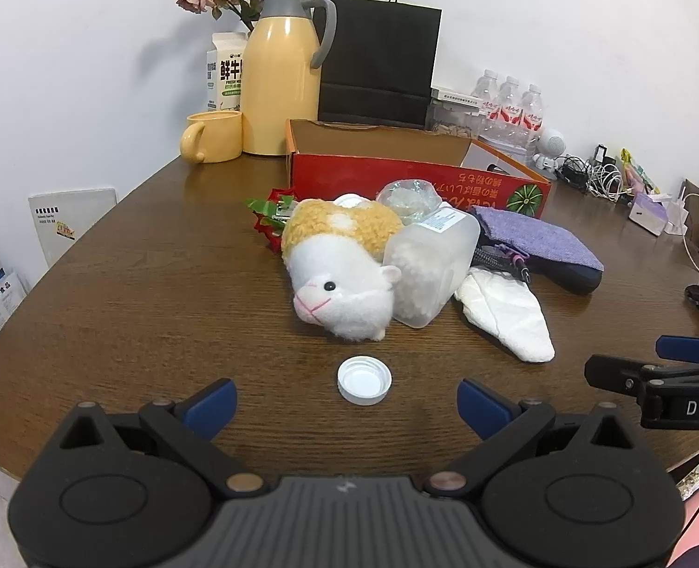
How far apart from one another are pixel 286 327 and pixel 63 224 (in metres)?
1.119

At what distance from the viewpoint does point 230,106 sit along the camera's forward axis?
22.39 inches

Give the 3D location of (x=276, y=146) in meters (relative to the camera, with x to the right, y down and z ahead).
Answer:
(-0.122, -0.231, 0.540)

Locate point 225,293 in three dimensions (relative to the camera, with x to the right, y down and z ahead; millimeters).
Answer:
(-93, 7, 248)

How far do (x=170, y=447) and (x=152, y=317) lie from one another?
181mm

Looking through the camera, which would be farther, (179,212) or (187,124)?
(187,124)

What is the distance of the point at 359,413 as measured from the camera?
0.586 feet

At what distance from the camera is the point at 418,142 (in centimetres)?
54.9

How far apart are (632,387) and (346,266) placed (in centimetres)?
17.8

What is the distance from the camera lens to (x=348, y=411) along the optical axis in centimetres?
17.8

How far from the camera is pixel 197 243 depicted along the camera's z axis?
302 millimetres

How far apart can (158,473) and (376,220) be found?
0.743 feet

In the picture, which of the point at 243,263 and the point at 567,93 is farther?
the point at 567,93

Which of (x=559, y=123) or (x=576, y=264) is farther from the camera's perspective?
(x=559, y=123)

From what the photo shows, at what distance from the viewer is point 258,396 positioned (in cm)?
17.9

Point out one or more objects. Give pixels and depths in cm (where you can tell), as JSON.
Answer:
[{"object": "yellow mug", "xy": [213, 137], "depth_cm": 48.8}, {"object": "small white bottle cap", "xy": [365, 381], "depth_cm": 18.7}, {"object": "crumpled clear wrapper", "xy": [408, 197]}]

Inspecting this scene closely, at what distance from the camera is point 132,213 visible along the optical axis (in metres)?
0.349

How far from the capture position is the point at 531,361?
0.718 ft
